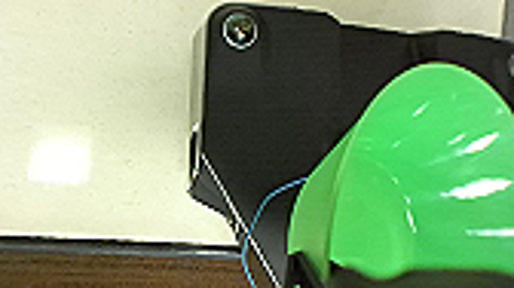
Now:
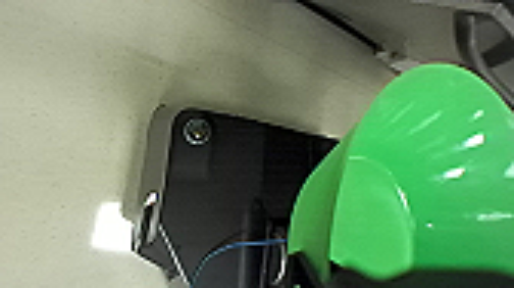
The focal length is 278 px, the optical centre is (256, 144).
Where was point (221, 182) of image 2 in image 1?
[280, 97]
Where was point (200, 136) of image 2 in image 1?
[244, 36]
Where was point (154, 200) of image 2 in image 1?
[195, 127]
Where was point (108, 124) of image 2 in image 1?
[159, 65]
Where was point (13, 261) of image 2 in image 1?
[92, 212]
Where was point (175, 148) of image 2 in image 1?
[213, 53]
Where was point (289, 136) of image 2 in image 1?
[377, 36]
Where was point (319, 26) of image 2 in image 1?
out of view
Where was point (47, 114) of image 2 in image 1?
[99, 62]
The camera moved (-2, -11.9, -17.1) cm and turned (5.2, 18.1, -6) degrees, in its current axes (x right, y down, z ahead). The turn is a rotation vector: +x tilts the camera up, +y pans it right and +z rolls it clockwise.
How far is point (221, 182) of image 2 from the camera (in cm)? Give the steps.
Match in image 1: (280, 97)
Lens distortion: small
Without the rotation = (280, 97) rotated by (-5.2, -18.1, 6) degrees = (195, 120)
Disparity in y = 120 − 182 = -62 px
Pixels from centre = 120 − 144 = -24 px
Depth = (focal length × move down − pixels from centre × move ahead) ÷ disparity = (278 × (-11.9) − (-24) × (-17.1)) ÷ (-62) = (-3308.2 − 410.4) ÷ (-62) = -3718.6 ÷ (-62) = 60.0 cm
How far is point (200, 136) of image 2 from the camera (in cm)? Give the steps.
Match in image 1: (244, 36)
Lens distortion: small
Without the rotation = (244, 36) rotated by (-5.2, -18.1, 6) degrees = (164, 53)
Disparity in y = 53 − 136 = -83 px
Pixels from centre = 53 − 144 = -91 px
Depth = (focal length × move down − pixels from centre × move ahead) ÷ disparity = (278 × (-11.9) − (-91) × (-17.1)) ÷ (-83) = (-3308.2 − 1556.1) ÷ (-83) = -4864.3 ÷ (-83) = 58.6 cm
